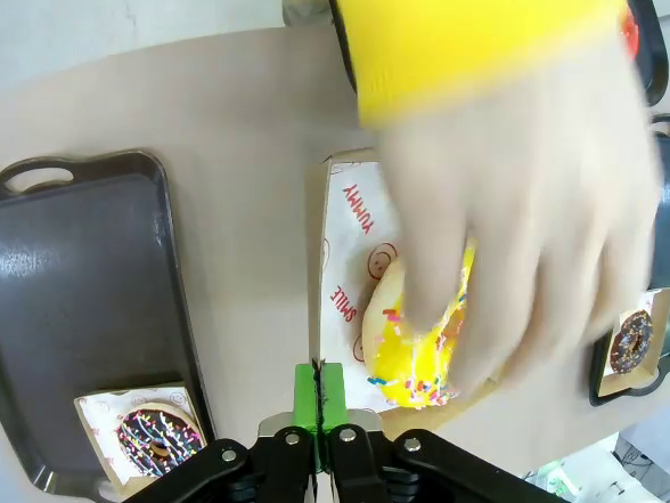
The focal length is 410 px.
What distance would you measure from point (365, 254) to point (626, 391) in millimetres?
567

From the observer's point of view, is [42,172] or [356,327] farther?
[42,172]

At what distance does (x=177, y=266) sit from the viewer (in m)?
0.365

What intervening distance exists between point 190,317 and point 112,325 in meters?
0.086

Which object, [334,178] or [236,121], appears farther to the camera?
[236,121]

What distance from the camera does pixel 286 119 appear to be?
0.370 m

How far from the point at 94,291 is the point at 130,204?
0.321 ft

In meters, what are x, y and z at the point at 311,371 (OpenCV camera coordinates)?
(-0.008, 0.041, 0.137)

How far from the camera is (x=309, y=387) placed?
128mm

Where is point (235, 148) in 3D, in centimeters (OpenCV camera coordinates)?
(-9.2, -9.5, 36.7)

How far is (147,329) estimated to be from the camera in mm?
382

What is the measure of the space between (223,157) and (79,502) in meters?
0.498

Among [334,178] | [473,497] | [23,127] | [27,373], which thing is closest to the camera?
[473,497]

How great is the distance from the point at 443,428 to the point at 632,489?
52.2 centimetres

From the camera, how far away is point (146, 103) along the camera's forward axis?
0.346m

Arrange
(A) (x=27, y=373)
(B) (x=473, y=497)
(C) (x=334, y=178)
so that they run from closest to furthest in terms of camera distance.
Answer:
1. (B) (x=473, y=497)
2. (C) (x=334, y=178)
3. (A) (x=27, y=373)

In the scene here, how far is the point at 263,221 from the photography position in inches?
15.12

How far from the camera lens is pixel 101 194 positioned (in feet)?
1.156

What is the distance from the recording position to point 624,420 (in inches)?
20.97

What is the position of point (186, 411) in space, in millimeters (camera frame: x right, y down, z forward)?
(-150, 161, 376)

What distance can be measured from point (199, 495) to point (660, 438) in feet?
7.736

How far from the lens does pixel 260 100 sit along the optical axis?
36.3 centimetres

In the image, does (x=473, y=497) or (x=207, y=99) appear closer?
(x=473, y=497)
